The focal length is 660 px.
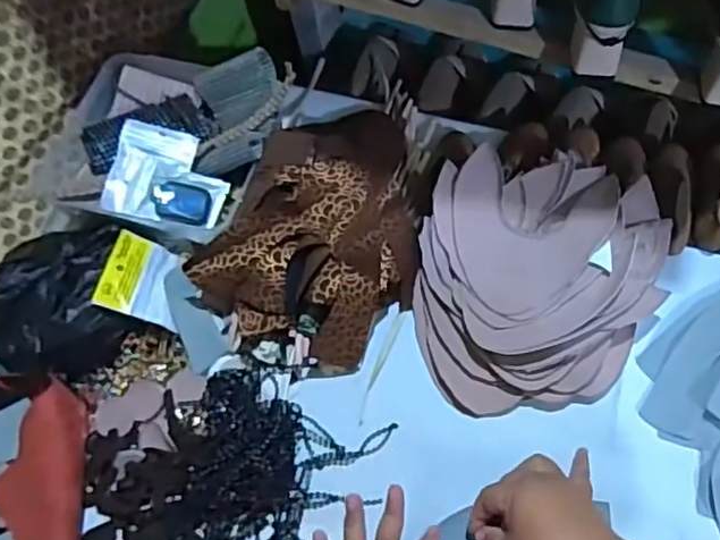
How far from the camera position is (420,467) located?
59.5 cm

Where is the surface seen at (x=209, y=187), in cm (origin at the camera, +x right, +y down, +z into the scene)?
(-14.6, -8.3, 71.0)

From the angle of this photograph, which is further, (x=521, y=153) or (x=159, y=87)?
(x=159, y=87)

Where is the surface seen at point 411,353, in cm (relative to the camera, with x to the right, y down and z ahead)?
(5.4, 8.2, 64.7)

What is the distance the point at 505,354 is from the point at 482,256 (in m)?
0.10

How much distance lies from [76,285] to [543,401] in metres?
0.43

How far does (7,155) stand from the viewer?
78.5 centimetres

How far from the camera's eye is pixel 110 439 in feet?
2.06

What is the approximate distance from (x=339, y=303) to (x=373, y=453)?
14.1 cm

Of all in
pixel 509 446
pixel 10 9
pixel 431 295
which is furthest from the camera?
pixel 10 9

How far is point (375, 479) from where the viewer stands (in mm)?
597

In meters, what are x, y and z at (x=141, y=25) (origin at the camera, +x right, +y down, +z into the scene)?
(-0.269, -0.311, 0.906)

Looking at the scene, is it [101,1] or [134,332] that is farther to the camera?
[101,1]

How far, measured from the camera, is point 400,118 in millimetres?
758

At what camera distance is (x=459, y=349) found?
2.057 feet

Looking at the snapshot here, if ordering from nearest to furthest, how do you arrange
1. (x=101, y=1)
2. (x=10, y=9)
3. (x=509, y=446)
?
(x=509, y=446), (x=10, y=9), (x=101, y=1)

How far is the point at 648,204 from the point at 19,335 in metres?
0.58

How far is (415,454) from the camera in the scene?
0.60 meters

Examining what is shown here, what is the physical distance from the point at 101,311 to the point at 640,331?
503 mm

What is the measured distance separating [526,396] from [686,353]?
0.546 ft

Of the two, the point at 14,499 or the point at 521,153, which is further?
the point at 521,153

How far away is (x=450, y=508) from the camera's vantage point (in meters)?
0.57

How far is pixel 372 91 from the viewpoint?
2.789 ft
